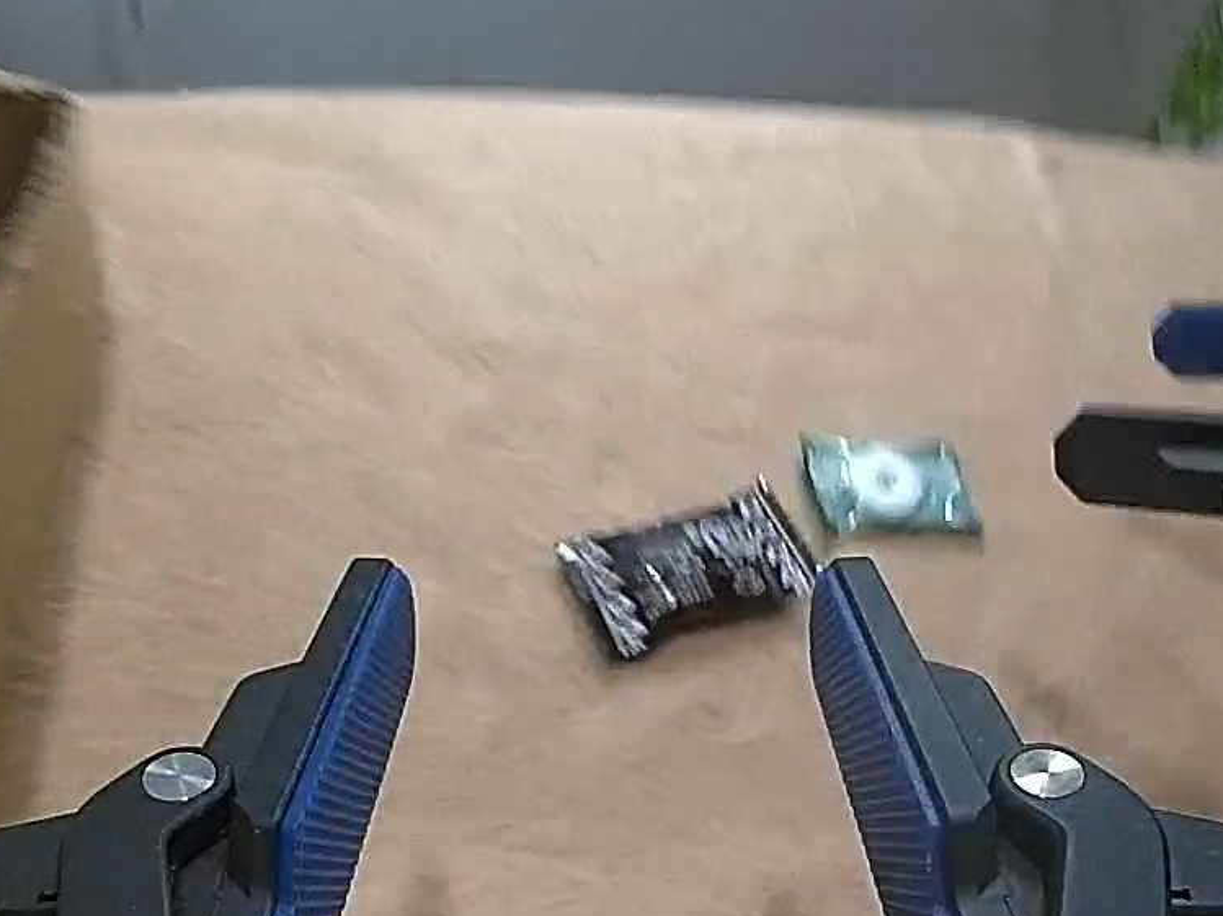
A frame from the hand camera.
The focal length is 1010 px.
[request] If the arm slides the black snack packet at pixel (684, 572) to the left in the image, does that move it toward or away from the green packet at pixel (892, 489)?
[reply] away from
[request] Measuring each object's horizontal distance from the right edge of the image, which is farther, the black snack packet at pixel (684, 572) or the green packet at pixel (892, 489)?
[reply] the black snack packet
